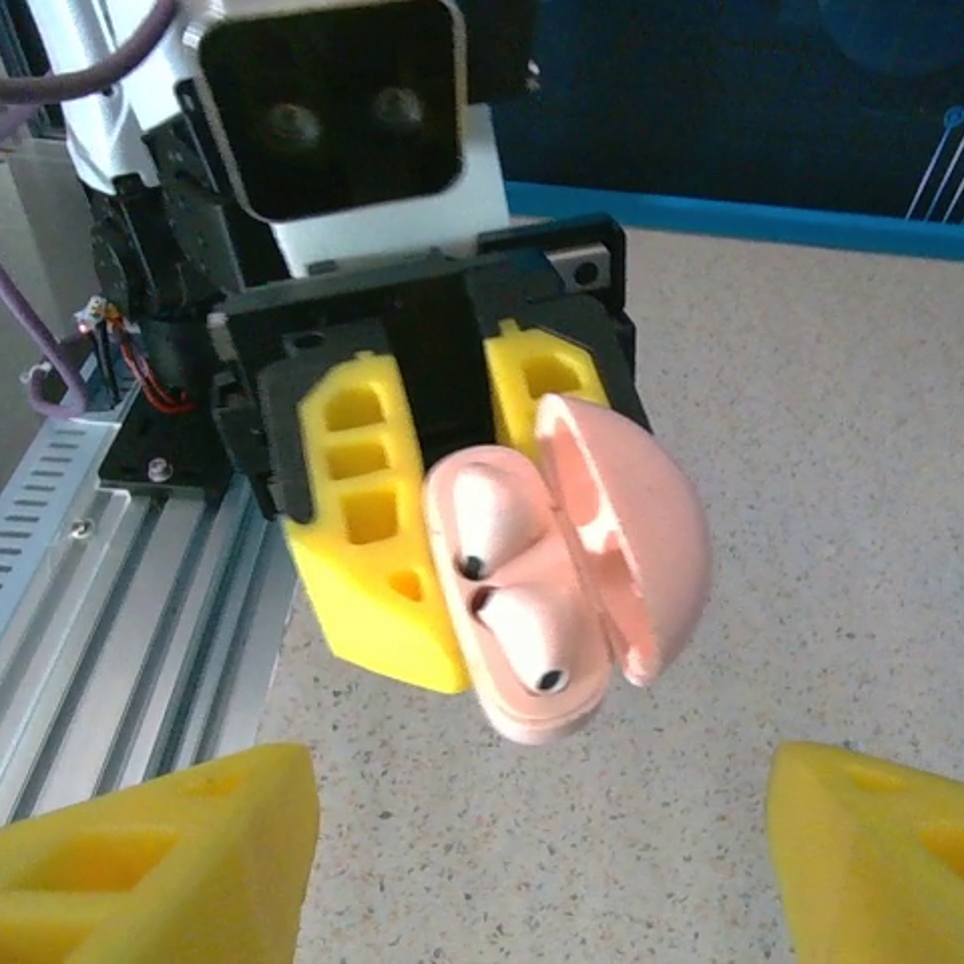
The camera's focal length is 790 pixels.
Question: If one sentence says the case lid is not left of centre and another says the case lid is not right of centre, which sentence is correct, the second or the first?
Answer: the first

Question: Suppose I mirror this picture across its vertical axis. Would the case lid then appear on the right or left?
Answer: left

